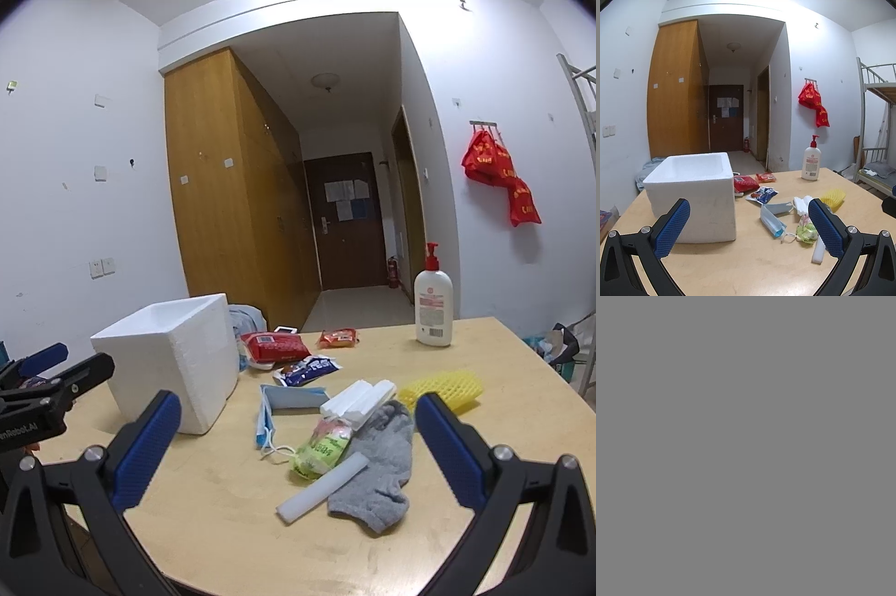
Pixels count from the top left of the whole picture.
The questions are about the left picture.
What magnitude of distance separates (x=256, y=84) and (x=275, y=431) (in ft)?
8.984

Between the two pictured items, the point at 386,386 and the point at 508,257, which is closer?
the point at 386,386

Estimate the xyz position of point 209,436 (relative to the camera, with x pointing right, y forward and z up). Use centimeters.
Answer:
(-12.4, 34.2, -19.1)

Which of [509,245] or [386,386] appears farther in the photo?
[509,245]

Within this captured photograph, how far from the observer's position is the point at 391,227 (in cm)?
392.3

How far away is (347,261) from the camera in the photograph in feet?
13.735

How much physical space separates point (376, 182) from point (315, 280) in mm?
1738

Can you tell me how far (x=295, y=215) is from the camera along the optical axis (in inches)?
121.41

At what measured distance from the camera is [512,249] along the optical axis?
4.416 ft

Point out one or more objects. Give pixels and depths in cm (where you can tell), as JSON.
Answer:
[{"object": "grey sock", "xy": [383, 467], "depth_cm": 24.7}, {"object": "white foam box", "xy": [172, 358], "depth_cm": 32.1}, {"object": "green packet", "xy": [324, 447], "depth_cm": 26.8}, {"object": "blue wrapper", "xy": [307, 369], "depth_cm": 46.8}, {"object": "white foam strip", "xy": [324, 486], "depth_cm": 22.8}, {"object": "yellow foam net", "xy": [445, 387]}]

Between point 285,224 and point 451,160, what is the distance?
166.1cm

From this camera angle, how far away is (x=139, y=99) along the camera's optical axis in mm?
1352

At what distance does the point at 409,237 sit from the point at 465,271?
1516mm

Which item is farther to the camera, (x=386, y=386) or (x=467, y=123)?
(x=467, y=123)

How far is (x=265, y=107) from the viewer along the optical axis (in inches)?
88.11

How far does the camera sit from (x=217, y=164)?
1699 mm

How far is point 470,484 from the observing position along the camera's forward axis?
0.058 m

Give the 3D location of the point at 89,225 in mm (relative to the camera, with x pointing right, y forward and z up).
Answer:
(-1058, 1113, 384)
